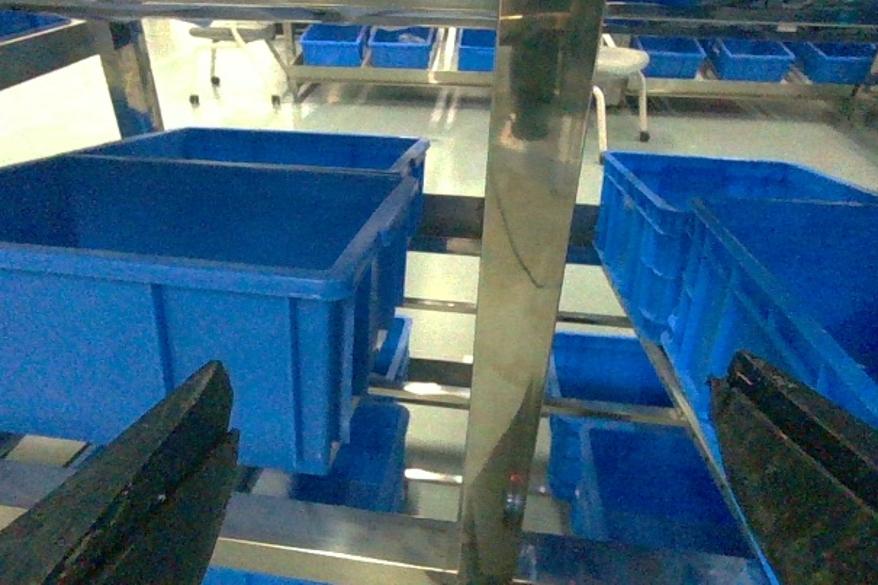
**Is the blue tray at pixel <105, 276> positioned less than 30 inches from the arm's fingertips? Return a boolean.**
True

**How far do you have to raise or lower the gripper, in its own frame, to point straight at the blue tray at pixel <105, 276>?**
Down: 5.9 inches

